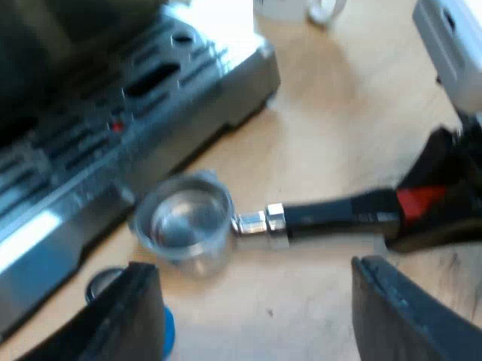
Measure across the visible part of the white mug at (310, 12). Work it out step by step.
Real size: about 9.7 cm
Opposite edges: (257, 12), (340, 12)
Apparent size = 340 - 257 = 83 px
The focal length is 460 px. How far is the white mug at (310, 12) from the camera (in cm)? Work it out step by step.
Distance from the camera = focal length * real size / apparent size = 460 * 9.7 / 83 = 53.8 cm
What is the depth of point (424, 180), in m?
0.282
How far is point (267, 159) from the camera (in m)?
0.382
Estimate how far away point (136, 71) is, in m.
0.365
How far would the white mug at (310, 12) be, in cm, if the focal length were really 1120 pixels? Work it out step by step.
Distance from the camera = focal length * real size / apparent size = 1120 * 9.7 / 83 = 130.9 cm
